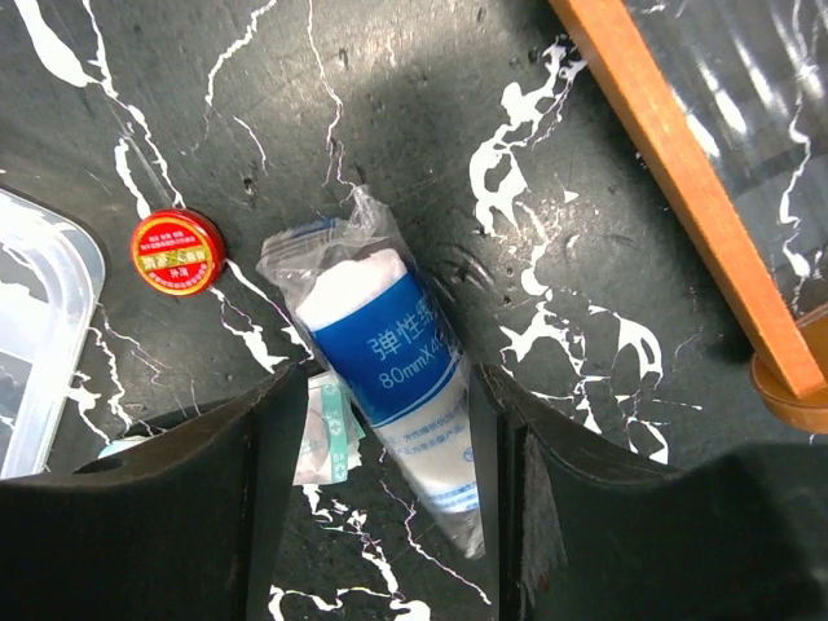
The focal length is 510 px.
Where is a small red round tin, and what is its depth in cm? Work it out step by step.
Pixel: (177, 252)
Edge pixels: (132, 258), (226, 245)
Size in the image = sqrt((226 - 132)^2 + (258 - 245)^2) = 95 px
Real size: about 2.7 cm
Depth = focal length * real size / size in the image = 510 * 2.7 / 95 = 14.5 cm
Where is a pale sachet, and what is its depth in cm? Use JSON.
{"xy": [324, 446], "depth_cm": 16.1}
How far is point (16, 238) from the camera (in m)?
0.151
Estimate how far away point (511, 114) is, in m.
0.142
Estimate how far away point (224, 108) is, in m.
0.139
